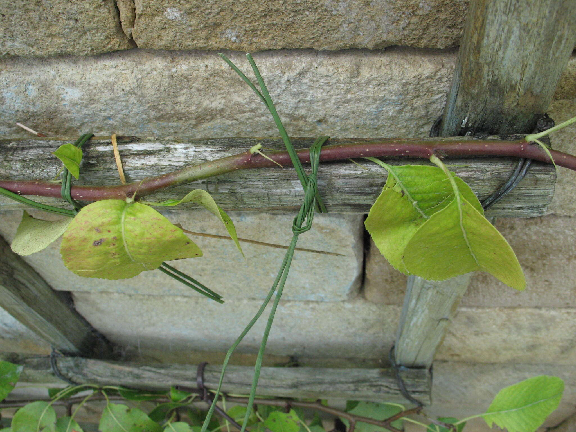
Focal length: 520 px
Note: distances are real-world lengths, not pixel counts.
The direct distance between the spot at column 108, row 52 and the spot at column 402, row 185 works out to 0.22m.
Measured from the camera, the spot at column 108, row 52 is 0.35m away.
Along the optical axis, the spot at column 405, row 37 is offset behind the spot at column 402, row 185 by 0.05m.
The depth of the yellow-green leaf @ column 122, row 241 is 0.28m.
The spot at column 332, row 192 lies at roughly 0.31m from the camera.
